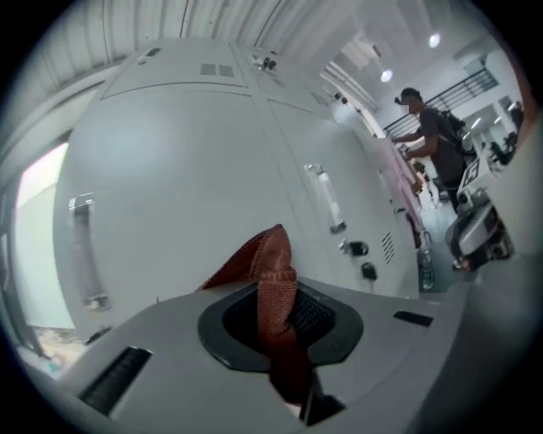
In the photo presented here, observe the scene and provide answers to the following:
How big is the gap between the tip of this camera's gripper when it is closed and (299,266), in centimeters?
3.0

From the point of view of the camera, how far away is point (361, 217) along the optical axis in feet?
0.681

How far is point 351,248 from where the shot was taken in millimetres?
152

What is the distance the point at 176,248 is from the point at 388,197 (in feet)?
1.577

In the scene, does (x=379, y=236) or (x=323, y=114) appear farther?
(x=323, y=114)

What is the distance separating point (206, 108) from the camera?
4.97 inches

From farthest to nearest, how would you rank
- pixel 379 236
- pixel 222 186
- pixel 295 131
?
pixel 379 236 → pixel 295 131 → pixel 222 186

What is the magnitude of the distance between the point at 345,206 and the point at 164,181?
238mm

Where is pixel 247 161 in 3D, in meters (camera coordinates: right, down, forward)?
(-0.029, -0.061, 0.134)

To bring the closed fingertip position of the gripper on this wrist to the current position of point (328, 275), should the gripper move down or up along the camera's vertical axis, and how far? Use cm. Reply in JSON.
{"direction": "down", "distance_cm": 2.2}

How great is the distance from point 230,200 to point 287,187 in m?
0.068

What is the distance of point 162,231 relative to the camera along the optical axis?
8.6cm

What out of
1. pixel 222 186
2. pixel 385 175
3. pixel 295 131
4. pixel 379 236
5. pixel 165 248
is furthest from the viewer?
pixel 385 175

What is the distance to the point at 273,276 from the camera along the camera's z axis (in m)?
0.076

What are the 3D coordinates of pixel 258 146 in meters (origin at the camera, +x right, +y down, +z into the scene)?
(-0.018, -0.087, 0.146)

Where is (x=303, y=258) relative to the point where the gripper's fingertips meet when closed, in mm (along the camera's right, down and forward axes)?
(25, -7, 26)

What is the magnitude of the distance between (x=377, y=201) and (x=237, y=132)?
0.328m

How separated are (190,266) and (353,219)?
230 mm

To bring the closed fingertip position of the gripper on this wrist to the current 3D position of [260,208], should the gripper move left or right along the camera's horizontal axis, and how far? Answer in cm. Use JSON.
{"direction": "left", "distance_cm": 2.0}

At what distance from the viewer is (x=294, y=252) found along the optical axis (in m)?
0.133

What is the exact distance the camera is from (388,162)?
0.434 m

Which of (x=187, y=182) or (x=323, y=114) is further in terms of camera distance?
(x=323, y=114)

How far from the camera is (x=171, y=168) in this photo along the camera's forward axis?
0.098 metres

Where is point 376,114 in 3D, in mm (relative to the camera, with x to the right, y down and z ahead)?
(3969, -3928, 3340)

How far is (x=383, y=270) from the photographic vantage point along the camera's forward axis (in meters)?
0.211

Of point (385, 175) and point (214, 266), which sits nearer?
point (214, 266)

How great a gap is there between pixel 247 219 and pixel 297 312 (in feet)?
0.289
